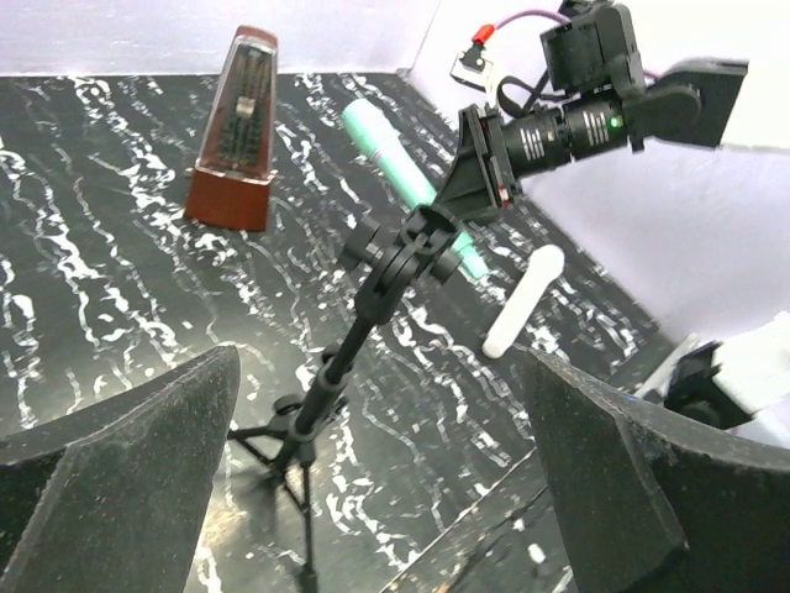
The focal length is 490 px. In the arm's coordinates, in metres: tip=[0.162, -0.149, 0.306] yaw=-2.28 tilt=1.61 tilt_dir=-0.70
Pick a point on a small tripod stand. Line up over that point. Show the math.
Small tripod stand: pixel (421, 250)
Where the gripper would land: (231, 576)
Offset right in the image ≈ 0.029 m
Offset up in the image ≈ 0.086 m
Image right, in the arm's axes = (cos(yaw), sin(yaw)) = (cos(-2.28), sin(-2.28)) = (-0.651, -0.759)
Image up, in the arm's axes = (-sin(yaw), cos(yaw)) = (0.759, -0.651)
Move = offset right × image right + offset up × image up = 0.029 × (-0.651, -0.759) + 0.086 × (0.759, -0.651) = (0.046, -0.078) m
New position = tip + move = (0.162, -0.149) + (0.046, -0.078) = (0.208, -0.227) m
Distance to move = √(0.046² + (-0.078)²) = 0.091 m
Lined up before the move (within 0.02 m)? 0.091 ≥ 0.02, so no
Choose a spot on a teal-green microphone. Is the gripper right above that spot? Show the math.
Teal-green microphone: pixel (368, 129)
Where the gripper would land: (231, 576)
Offset right in the image ≈ 0.035 m
Offset up in the image ≈ 0.394 m
Image right, in the arm's axes = (cos(yaw), sin(yaw)) = (cos(-2.28), sin(-2.28)) = (-0.651, -0.759)
Image up, in the arm's axes = (-sin(yaw), cos(yaw)) = (0.759, -0.651)
Move = offset right × image right + offset up × image up = 0.035 × (-0.651, -0.759) + 0.394 × (0.759, -0.651) = (0.276, -0.283) m
New position = tip + move = (0.162, -0.149) + (0.276, -0.283) = (0.438, -0.432) m
Distance to move = √(0.276² + (-0.283)²) = 0.395 m
Lined up (within 0.02 m)? 0.395 ≥ 0.02, so no
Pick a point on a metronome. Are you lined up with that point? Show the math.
Metronome: pixel (231, 176)
Where the gripper would land: (231, 576)
Offset right in the image ≈ -0.087 m
Offset up in the image ≈ 0.360 m
Image right, in the arm's axes = (cos(yaw), sin(yaw)) = (cos(-2.28), sin(-2.28)) = (-0.651, -0.759)
Image up, in the arm's axes = (-sin(yaw), cos(yaw)) = (0.759, -0.651)
Move = offset right × image right + offset up × image up = -0.087 × (-0.651, -0.759) + 0.360 × (0.759, -0.651) = (0.330, -0.168) m
New position = tip + move = (0.162, -0.149) + (0.330, -0.168) = (0.492, -0.317) m
Distance to move = √(0.330² + (-0.168)²) = 0.370 m
Lined up (within 0.02 m)? 0.370 ≥ 0.02, so no
